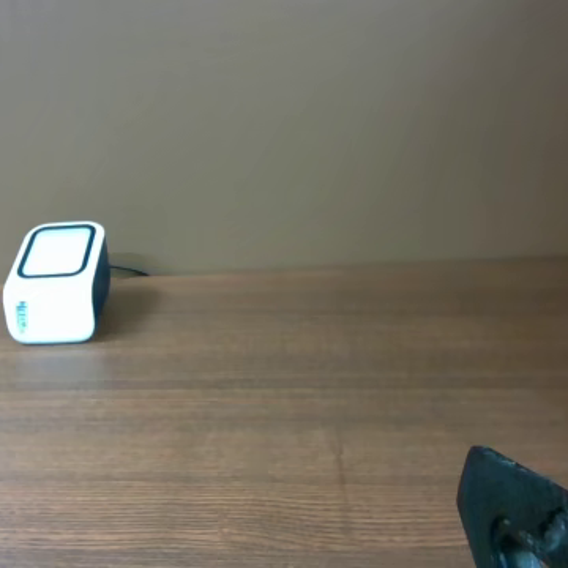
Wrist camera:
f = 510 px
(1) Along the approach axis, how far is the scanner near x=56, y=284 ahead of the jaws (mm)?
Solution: Estimated 376 millimetres.
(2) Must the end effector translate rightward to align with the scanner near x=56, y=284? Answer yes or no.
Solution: No
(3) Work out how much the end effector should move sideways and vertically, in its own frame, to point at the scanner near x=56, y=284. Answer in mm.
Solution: Go 155 millimetres left and 137 millimetres down.
